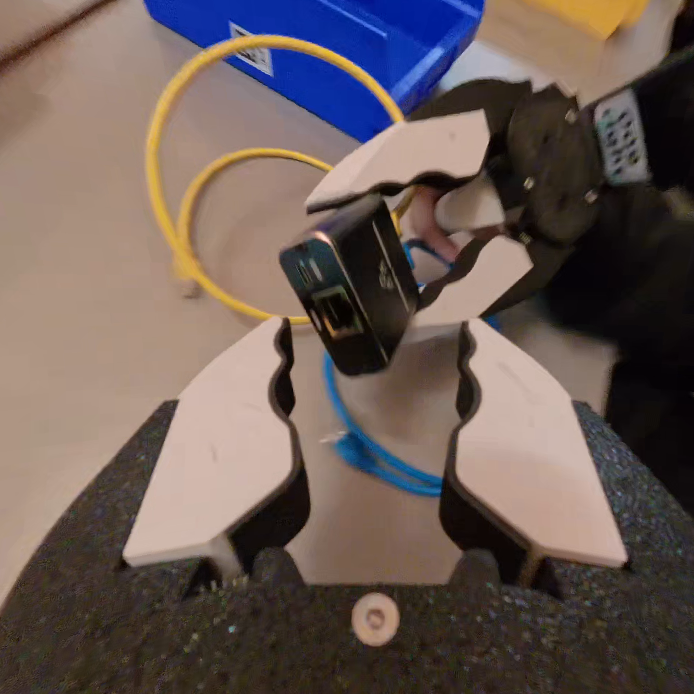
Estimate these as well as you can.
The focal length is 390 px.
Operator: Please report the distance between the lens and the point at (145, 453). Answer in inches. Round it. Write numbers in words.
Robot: Three inches.
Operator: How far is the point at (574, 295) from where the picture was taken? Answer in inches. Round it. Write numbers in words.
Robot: Twelve inches.
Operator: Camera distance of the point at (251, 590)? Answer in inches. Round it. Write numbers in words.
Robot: Two inches.
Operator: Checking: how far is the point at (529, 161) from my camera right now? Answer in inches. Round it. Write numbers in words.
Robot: Seven inches.
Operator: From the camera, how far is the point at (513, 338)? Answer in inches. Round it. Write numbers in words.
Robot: Twelve inches.
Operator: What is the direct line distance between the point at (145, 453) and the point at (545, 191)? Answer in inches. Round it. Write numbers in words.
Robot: Eight inches.
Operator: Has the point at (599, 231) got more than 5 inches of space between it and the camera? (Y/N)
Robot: Y.
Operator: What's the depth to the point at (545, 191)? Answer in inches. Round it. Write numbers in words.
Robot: Seven inches.
